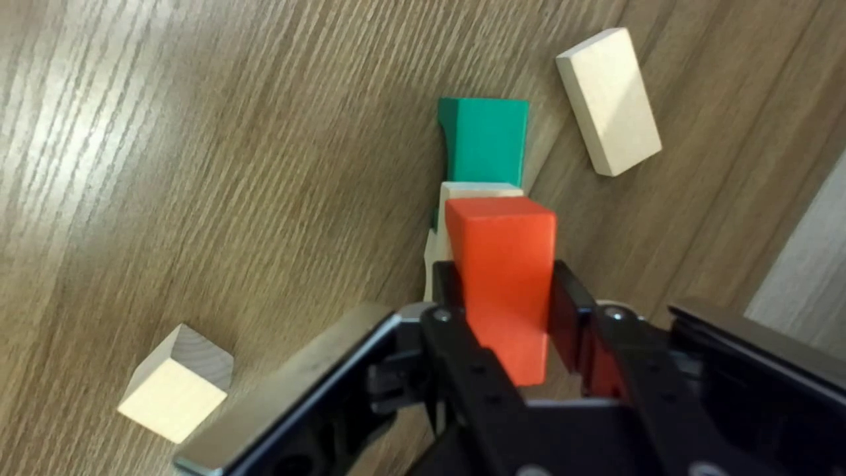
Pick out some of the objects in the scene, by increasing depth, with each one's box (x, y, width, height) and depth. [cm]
1. wooden block: [445, 197, 111, 188], 15.4 cm
2. wooden block: [433, 182, 90, 80], 18.7 cm
3. green block: [438, 97, 91, 90], 19.1 cm
4. wooden block: [118, 324, 115, 119], 19.6 cm
5. wooden block: [556, 28, 106, 149], 21.1 cm
6. wooden block: [423, 229, 14, 72], 22.5 cm

